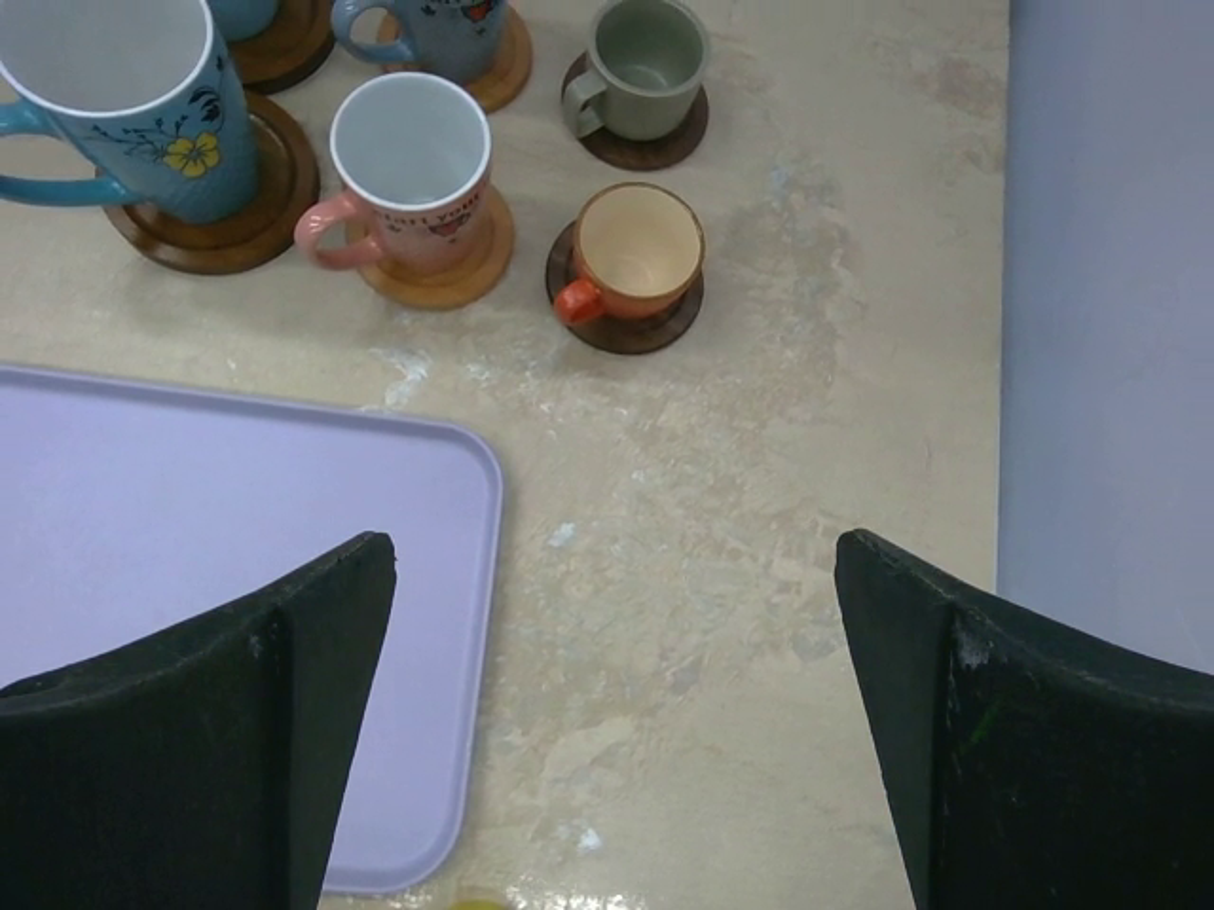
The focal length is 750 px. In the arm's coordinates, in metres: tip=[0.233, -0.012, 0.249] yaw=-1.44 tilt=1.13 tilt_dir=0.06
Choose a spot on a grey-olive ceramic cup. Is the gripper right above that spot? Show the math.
Grey-olive ceramic cup: at (647, 55)
Spot straight below the gripper: (554, 605)
Error right in the image ≈ 0.047 m
Error up in the image ≈ 0.311 m
Image right, in the arm's axes = (cos(yaw), sin(yaw)) = (cos(-1.44), sin(-1.44)) = (0.130, -0.991)
Image up, in the arm's axes = (-sin(yaw), cos(yaw)) = (0.991, 0.130)
Move = error right × image right + error up × image up = 0.047 × (0.130, -0.991) + 0.311 × (0.991, 0.130) = (0.314, -0.006) m
New position = tip + move = (0.233, -0.012) + (0.314, -0.006) = (0.547, -0.018) m
Length of the move = √(0.314² + (-0.006)²) = 0.314 m
Lined up (within 0.02 m)? 0.314 ≥ 0.02, so no
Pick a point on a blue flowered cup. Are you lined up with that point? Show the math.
Blue flowered cup: at (448, 38)
Spot straight below the gripper: (554, 605)
Error right in the image ≈ -0.063 m
Error up in the image ≈ 0.288 m
Image right, in the arm's axes = (cos(yaw), sin(yaw)) = (cos(-1.44), sin(-1.44)) = (0.130, -0.991)
Image up, in the arm's axes = (-sin(yaw), cos(yaw)) = (0.991, 0.130)
Move = error right × image right + error up × image up = -0.063 × (0.130, -0.991) + 0.288 × (0.991, 0.130) = (0.277, 0.100) m
New position = tip + move = (0.233, -0.012) + (0.277, 0.100) = (0.510, 0.088) m
Length of the move = √(0.277² + 0.100²) = 0.294 m
Lined up (within 0.02 m)? 0.294 ≥ 0.02, so no
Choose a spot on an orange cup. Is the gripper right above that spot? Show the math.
Orange cup: at (638, 237)
Spot straight below the gripper: (554, 605)
Error right in the image ≈ 0.035 m
Error up in the image ≈ 0.177 m
Image right, in the arm's axes = (cos(yaw), sin(yaw)) = (cos(-1.44), sin(-1.44)) = (0.130, -0.991)
Image up, in the arm's axes = (-sin(yaw), cos(yaw)) = (0.991, 0.130)
Move = error right × image right + error up × image up = 0.035 × (0.130, -0.991) + 0.177 × (0.991, 0.130) = (0.180, -0.012) m
New position = tip + move = (0.233, -0.012) + (0.180, -0.012) = (0.413, -0.024) m
Length of the move = √(0.180² + (-0.012)²) = 0.180 m
Lined up (within 0.02 m)? 0.180 ≥ 0.02, so no
